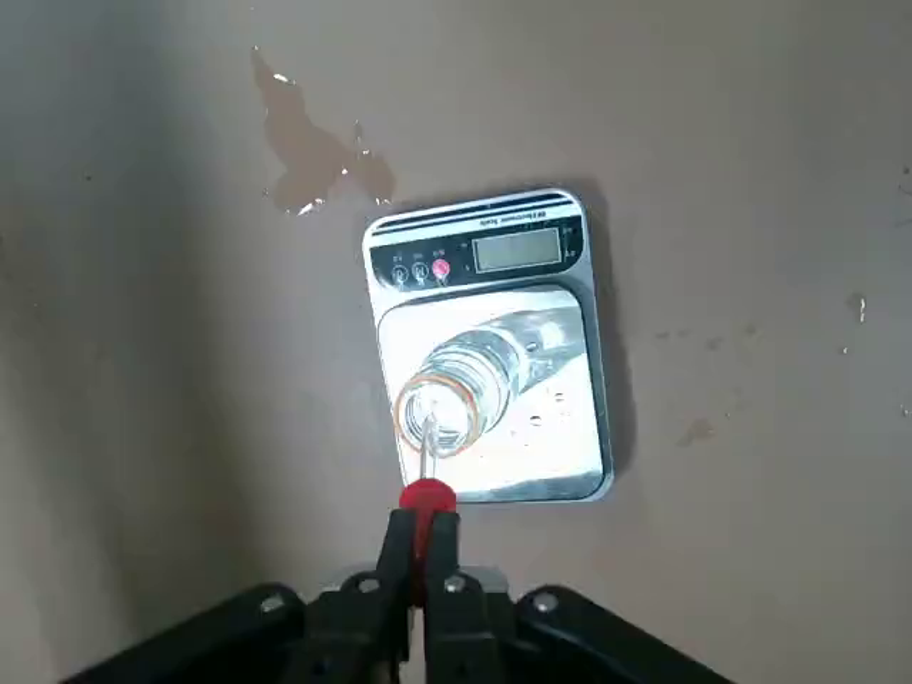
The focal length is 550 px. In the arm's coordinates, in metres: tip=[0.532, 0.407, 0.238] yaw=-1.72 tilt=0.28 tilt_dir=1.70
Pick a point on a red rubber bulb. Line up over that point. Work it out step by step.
Red rubber bulb: at (429, 496)
Going straight down, the gripper lands at: (532, 372)
Error right in the picture ≈ -0.001 m
Error up in the picture ≈ 0.009 m, ignoring height (the point only appears below the landing spot because of the viewpoint)
Picture right, in the arm's axes = (cos(yaw), sin(yaw)) = (cos(-1.72), sin(-1.72)) = (-0.149, -0.989)
Picture up, in the arm's axes = (-sin(yaw), cos(yaw)) = (0.989, -0.149)
Move = error right · picture right + error up · picture up = -0.001 · (-0.149, -0.989) + 0.009 · (0.989, -0.149) = (0.009, 0.000) m
Goal = tip + move = (0.532, 0.407) + (0.009, 0.000) = (0.541, 0.407) m
Distance to move = √(0.009² + 0.000²) = 0.009 m
Lined up before the move (within 0.02 m)? 0.009 < 0.02, so yes
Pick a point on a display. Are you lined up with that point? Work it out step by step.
Display: at (516, 252)
Going straight down, the gripper lands at: (532, 372)
Error right in the picture ≈ -0.013 m
Error up in the picture ≈ 0.074 m
Picture right, in the arm's axes = (cos(yaw), sin(yaw)) = (cos(-1.72), sin(-1.72)) = (-0.149, -0.989)
Picture up, in the arm's axes = (-sin(yaw), cos(yaw)) = (0.989, -0.149)
Move = error right · picture right + error up · picture up = -0.013 · (-0.149, -0.989) + 0.074 · (0.989, -0.149) = (0.075, 0.002) m
Goal = tip + move = (0.532, 0.407) + (0.075, 0.002) = (0.607, 0.409) m
Distance to move = √(0.075² + 0.002²) = 0.075 m
Lined up (within 0.02 m)? 0.075 ≥ 0.02, so no
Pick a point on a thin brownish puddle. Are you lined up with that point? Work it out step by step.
Thin brownish puddle: at (315, 150)
Going straight down, the gripper lands at: (532, 372)
Error right in the picture ≈ -0.160 m
Error up in the picture ≈ 0.145 m
Picture right, in the arm's axes = (cos(yaw), sin(yaw)) = (cos(-1.72), sin(-1.72)) = (-0.149, -0.989)
Picture up, in the arm's axes = (-sin(yaw), cos(yaw)) = (0.989, -0.149)
Move = error right · picture right + error up · picture up = -0.160 · (-0.149, -0.989) + 0.145 · (0.989, -0.149) = (0.167, 0.137) m
Goal = tip + move = (0.532, 0.407) + (0.167, 0.137) = (0.699, 0.544) m
Distance to move = √(0.167² + 0.137²) = 0.216 m
Lined up (within 0.02 m)? 0.216 ≥ 0.02, so no
